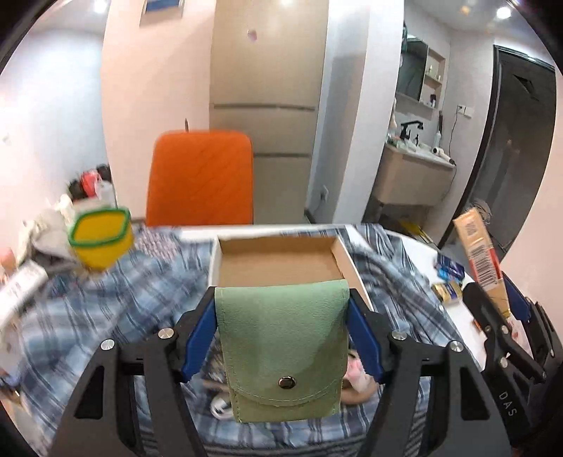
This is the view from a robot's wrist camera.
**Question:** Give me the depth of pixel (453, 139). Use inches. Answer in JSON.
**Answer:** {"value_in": 52.6}

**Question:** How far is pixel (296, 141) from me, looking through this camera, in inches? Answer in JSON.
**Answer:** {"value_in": 38.8}

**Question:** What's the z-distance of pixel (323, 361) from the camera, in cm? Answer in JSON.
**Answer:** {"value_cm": 10.0}

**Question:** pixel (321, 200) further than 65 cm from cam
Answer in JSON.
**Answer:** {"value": true}

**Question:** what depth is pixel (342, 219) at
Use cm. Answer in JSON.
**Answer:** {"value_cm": 144.1}

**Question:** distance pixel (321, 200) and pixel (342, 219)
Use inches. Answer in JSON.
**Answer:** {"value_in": 9.4}

